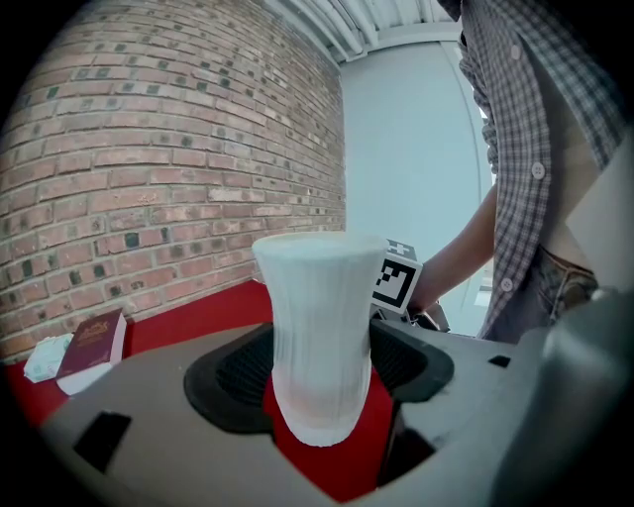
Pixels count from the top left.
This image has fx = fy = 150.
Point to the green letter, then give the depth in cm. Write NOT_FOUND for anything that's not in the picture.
NOT_FOUND
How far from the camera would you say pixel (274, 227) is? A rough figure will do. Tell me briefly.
The camera is 67 centimetres from pixel (274, 227).
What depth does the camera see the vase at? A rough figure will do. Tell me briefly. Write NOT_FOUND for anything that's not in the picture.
It's 7 centimetres away.
